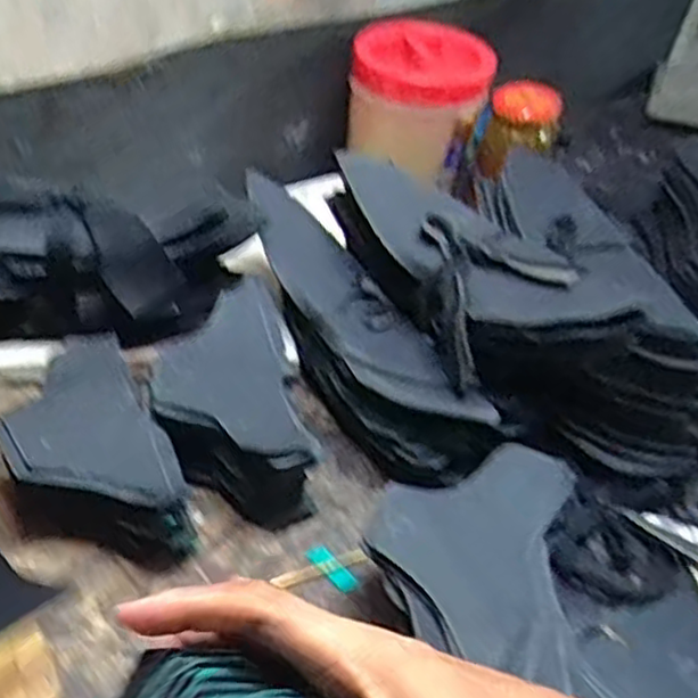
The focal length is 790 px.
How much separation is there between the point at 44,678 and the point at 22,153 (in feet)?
1.346

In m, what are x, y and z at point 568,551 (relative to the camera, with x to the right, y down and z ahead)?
(0.133, 0.125, 0.492)

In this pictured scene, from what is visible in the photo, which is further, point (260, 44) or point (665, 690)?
point (260, 44)

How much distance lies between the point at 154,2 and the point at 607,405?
1.477ft

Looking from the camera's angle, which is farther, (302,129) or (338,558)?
(302,129)

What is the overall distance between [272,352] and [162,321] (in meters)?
0.086

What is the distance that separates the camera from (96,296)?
53.1 centimetres

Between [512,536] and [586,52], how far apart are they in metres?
0.869

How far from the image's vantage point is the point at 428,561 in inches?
15.61

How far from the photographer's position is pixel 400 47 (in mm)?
782

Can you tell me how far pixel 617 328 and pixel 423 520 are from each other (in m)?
0.156

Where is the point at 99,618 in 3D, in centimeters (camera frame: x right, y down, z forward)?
(-13.8, 14.9, 41.0)

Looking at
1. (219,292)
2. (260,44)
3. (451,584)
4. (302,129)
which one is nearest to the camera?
(451,584)

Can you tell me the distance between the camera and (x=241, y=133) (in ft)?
2.474

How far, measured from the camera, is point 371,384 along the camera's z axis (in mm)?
508

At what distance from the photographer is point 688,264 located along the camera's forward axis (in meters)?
0.708

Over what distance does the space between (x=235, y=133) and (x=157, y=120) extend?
3.48 inches

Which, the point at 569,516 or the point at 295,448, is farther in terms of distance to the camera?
the point at 569,516

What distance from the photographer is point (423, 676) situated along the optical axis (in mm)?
241

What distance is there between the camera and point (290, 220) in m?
0.595

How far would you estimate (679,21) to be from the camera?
115.7cm

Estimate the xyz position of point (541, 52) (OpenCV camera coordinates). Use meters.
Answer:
(0.239, -0.371, 1.129)

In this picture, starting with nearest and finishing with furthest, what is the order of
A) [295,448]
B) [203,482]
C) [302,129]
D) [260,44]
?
[295,448] → [203,482] → [260,44] → [302,129]
